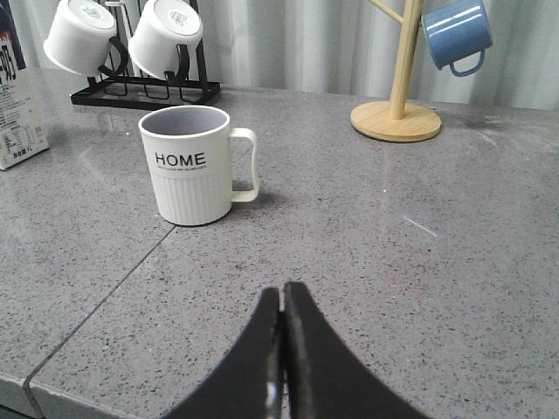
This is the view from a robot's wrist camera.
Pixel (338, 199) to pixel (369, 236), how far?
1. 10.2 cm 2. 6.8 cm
2
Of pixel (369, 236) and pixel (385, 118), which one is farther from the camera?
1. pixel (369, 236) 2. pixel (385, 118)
2
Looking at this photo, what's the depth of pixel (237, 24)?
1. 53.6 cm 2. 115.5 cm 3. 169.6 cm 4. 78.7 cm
4
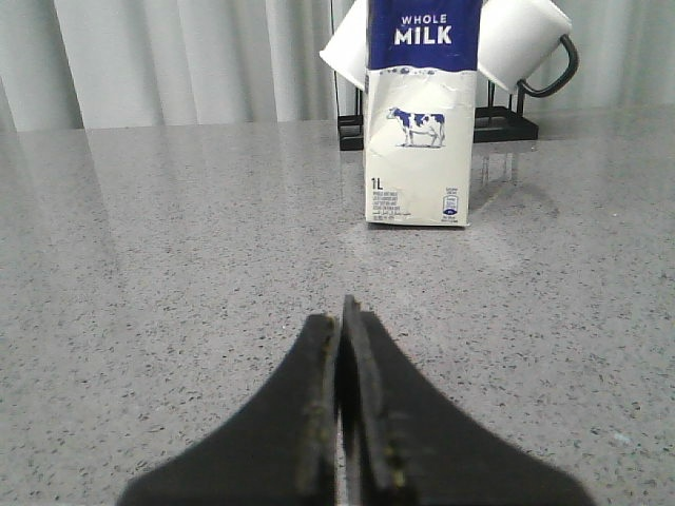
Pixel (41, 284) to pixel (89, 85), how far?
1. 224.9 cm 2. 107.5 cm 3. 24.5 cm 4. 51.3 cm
4
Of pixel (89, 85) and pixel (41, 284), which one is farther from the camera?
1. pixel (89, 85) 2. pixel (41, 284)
1
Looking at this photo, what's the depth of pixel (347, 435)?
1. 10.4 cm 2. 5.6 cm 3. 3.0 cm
1
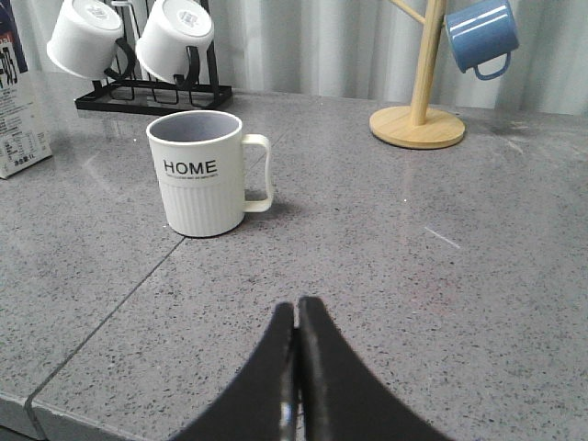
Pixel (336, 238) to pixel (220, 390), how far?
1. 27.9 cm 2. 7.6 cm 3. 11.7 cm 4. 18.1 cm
4
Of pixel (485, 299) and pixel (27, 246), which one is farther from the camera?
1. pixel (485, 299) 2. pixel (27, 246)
2
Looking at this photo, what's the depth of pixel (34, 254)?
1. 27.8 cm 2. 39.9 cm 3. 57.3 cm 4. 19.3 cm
2
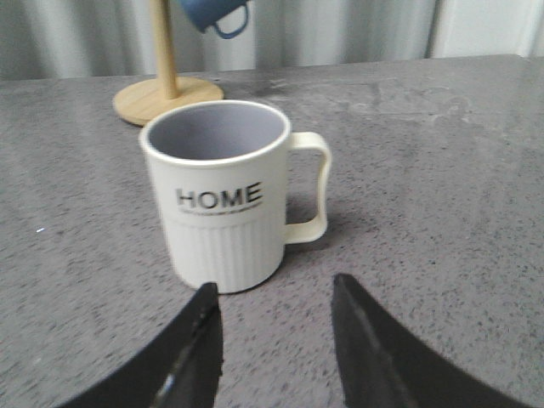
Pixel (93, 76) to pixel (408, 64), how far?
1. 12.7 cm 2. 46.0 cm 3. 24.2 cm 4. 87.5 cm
2
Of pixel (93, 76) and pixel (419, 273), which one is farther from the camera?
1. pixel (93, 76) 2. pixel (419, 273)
1
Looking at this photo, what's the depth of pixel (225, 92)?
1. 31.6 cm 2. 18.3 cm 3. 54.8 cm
3
